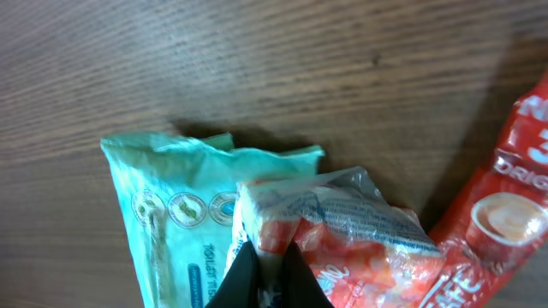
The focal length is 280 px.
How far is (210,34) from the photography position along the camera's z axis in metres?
0.107

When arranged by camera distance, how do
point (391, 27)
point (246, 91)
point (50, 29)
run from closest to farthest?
point (391, 27) < point (246, 91) < point (50, 29)

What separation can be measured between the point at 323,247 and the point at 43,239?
0.735ft

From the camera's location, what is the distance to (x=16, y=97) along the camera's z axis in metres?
0.159

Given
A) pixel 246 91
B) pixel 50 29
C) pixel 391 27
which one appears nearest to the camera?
pixel 391 27

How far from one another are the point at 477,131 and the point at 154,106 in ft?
0.420

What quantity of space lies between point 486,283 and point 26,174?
25.6cm

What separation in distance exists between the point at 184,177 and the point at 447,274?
0.103 meters

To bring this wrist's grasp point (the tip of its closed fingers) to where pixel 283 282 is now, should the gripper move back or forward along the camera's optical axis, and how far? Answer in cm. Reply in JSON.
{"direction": "back", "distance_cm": 1.9}

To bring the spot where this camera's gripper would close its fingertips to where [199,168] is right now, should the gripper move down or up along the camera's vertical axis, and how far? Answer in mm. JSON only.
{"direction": "up", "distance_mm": 28}

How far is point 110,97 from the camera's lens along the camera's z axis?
0.444 feet

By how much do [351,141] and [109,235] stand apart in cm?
16.3

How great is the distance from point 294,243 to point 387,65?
0.065 metres

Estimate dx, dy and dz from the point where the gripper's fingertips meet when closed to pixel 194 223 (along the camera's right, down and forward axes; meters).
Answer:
(-0.032, -0.005, 0.023)

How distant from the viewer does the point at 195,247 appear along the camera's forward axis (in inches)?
4.75

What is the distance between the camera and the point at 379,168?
0.104m

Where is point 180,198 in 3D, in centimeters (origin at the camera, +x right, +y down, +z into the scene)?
(-3.8, 1.9, 11.5)

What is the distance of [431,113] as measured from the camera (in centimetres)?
9.2

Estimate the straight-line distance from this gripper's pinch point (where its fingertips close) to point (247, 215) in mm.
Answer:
16

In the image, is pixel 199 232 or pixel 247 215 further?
pixel 199 232

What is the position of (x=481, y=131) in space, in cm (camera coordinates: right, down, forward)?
(6.8, -0.7, 8.9)

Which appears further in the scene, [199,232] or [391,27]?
[199,232]

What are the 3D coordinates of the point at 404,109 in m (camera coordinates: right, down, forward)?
(0.045, -0.015, 0.094)

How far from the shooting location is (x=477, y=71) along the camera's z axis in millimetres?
84

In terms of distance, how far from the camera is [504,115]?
0.086 m

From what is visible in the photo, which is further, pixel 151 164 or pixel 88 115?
pixel 88 115

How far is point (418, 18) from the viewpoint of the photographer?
84mm
